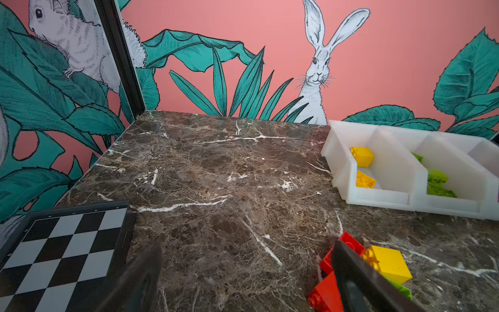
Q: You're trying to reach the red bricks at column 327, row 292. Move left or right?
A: Right.
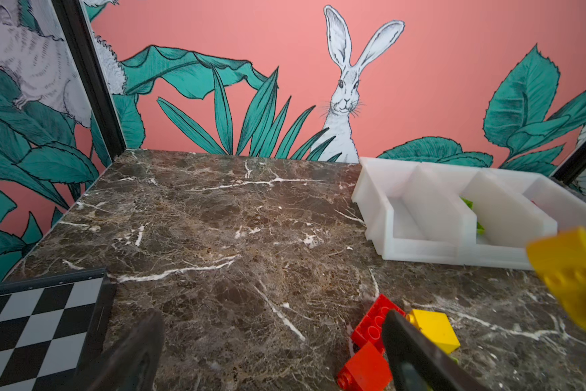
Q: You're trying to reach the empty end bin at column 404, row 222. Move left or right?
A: Right.
